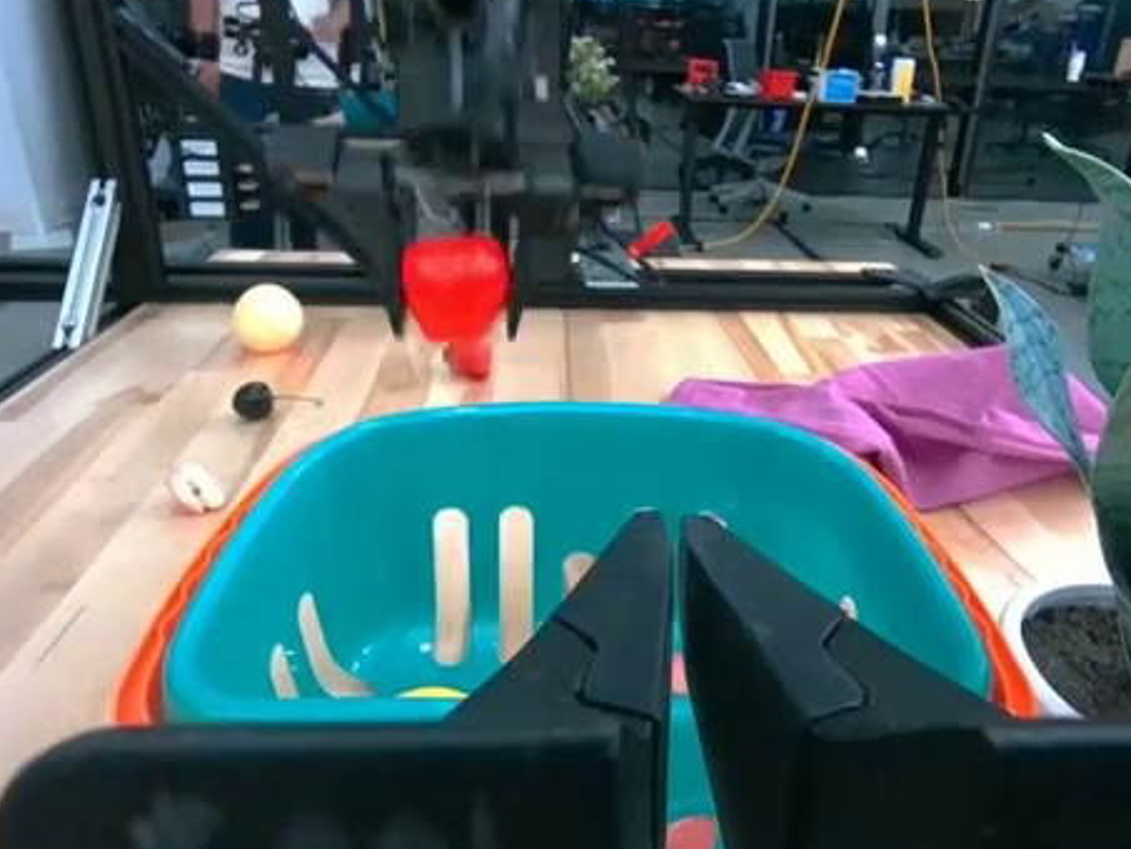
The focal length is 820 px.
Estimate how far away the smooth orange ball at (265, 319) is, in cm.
58.6
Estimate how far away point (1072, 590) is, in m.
0.281
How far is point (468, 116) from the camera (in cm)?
35.9
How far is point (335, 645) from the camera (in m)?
0.311
